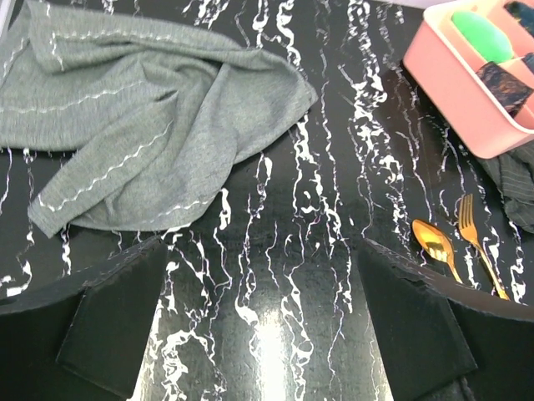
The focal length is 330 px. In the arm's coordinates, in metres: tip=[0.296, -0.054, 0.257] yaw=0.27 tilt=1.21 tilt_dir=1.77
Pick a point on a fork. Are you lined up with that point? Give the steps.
Fork: pixel (468, 230)
Spot straight below the gripper: (224, 289)
Error right in the picture ≈ 0.345 m
Error up in the picture ≈ 0.092 m
Picture right, in the arm's axes = (cos(yaw), sin(yaw)) = (cos(0.27), sin(0.27)) = (0.964, 0.267)
Picture up, in the arm's axes = (-sin(yaw), cos(yaw)) = (-0.267, 0.964)
Move = error right · picture right + error up · picture up = 0.345 · (0.964, 0.267) + 0.092 · (-0.267, 0.964) = (0.308, 0.181) m
Target = tip + move = (0.296, -0.054) + (0.308, 0.181) = (0.604, 0.127) m
Distance to move = √(0.308² + 0.181²) = 0.357 m
Lined up (within 0.02 m)? 0.357 ≥ 0.02, so no
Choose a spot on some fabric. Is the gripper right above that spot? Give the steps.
Fabric: pixel (160, 104)
Spot straight below the gripper: (224, 289)
Error right in the picture ≈ -0.090 m
Error up in the picture ≈ 0.203 m
Picture right, in the arm's axes = (cos(yaw), sin(yaw)) = (cos(0.27), sin(0.27)) = (0.964, 0.267)
Picture up, in the arm's axes = (-sin(yaw), cos(yaw)) = (-0.267, 0.964)
Move = error right · picture right + error up · picture up = -0.090 · (0.964, 0.267) + 0.203 · (-0.267, 0.964) = (-0.141, 0.172) m
Target = tip + move = (0.296, -0.054) + (-0.141, 0.172) = (0.155, 0.118) m
Distance to move = √((-0.141)² + 0.172²) = 0.222 m
Lined up (within 0.02 m)? 0.222 ≥ 0.02, so no
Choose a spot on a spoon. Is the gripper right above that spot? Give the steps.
Spoon: pixel (432, 240)
Spot straight below the gripper: (224, 289)
Error right in the picture ≈ 0.275 m
Error up in the picture ≈ 0.071 m
Picture right, in the arm's axes = (cos(yaw), sin(yaw)) = (cos(0.27), sin(0.27)) = (0.964, 0.267)
Picture up, in the arm's axes = (-sin(yaw), cos(yaw)) = (-0.267, 0.964)
Move = error right · picture right + error up · picture up = 0.275 · (0.964, 0.267) + 0.071 · (-0.267, 0.964) = (0.246, 0.142) m
Target = tip + move = (0.296, -0.054) + (0.246, 0.142) = (0.542, 0.088) m
Distance to move = √(0.246² + 0.142²) = 0.284 m
Lined up (within 0.02 m)? 0.284 ≥ 0.02, so no
